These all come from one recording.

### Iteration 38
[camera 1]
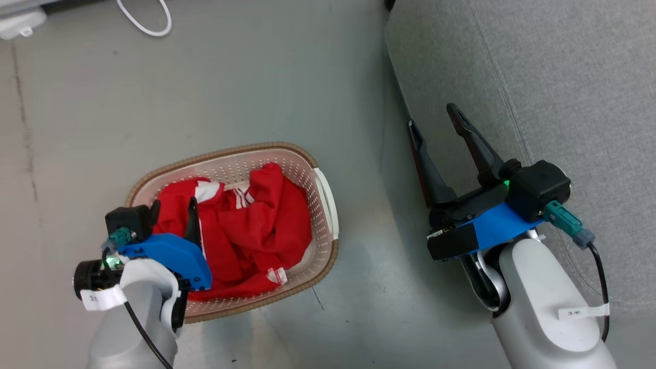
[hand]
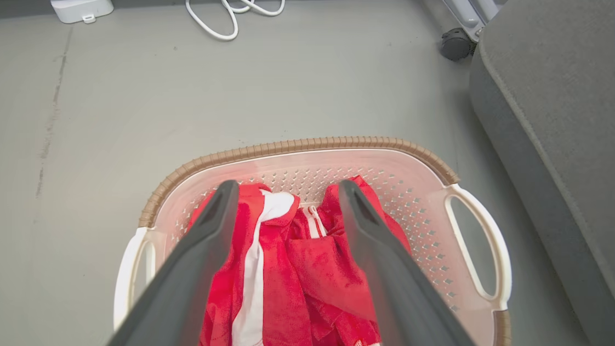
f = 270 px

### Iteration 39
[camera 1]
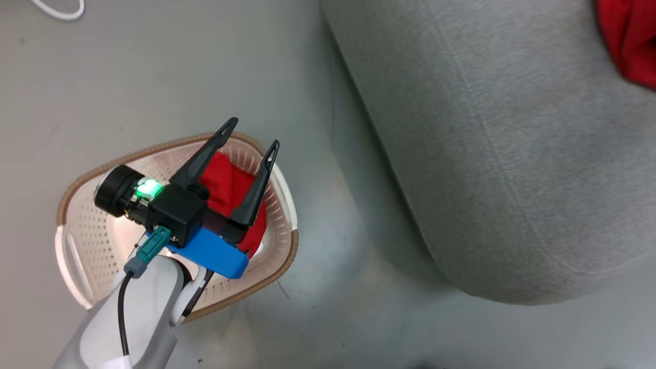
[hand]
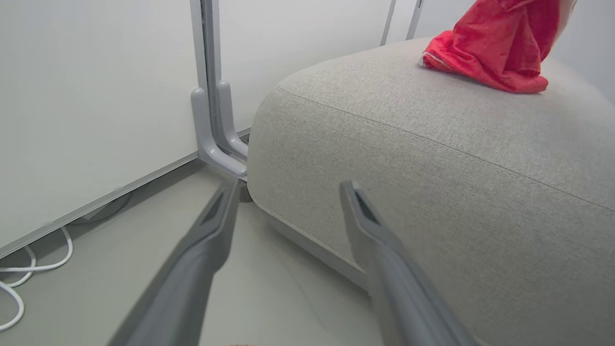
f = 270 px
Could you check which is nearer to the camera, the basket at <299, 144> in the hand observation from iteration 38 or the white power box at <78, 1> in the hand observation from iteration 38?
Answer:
That's the basket.
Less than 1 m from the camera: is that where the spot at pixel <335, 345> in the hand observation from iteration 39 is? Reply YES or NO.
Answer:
YES
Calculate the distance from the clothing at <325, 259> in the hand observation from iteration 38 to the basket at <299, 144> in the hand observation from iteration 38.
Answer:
Around 0.109 m.
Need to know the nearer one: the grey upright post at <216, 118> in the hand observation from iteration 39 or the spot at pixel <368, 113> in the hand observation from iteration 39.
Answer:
The spot at pixel <368, 113> in the hand observation from iteration 39 is closest.
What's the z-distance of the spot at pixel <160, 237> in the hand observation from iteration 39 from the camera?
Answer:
0.553 m or so.
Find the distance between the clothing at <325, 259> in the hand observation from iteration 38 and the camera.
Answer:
0.246 m or so.
